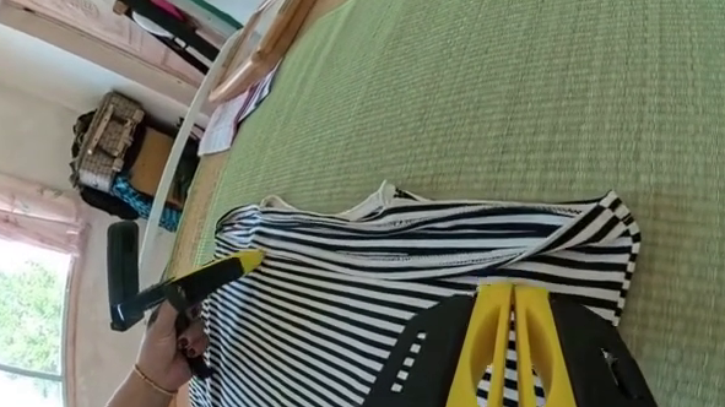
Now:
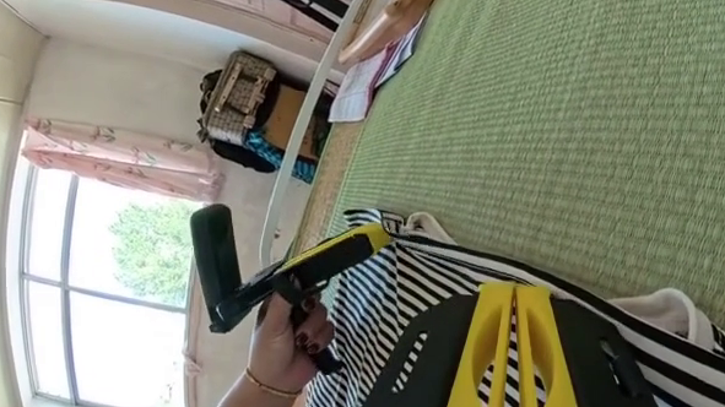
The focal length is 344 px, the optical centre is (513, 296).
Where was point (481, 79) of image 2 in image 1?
[312, 106]
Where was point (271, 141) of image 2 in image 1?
[136, 186]
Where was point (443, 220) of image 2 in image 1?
[286, 198]
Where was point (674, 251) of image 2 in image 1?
[392, 168]
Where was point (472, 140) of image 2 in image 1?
[305, 145]
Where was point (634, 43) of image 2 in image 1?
[390, 73]
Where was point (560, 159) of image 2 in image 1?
[348, 143]
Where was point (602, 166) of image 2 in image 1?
[366, 140]
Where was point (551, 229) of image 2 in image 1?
[342, 180]
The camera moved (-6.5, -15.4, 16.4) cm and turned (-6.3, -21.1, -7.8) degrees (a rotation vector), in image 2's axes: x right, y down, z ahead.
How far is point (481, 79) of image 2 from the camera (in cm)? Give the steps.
Same point in image 1: (312, 106)
Lens distortion: too large to triangulate
Depth ~ 33.5 cm
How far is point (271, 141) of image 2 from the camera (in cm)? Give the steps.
Same point in image 1: (136, 186)
Lens distortion: too large to triangulate
Depth ~ 193.6 cm
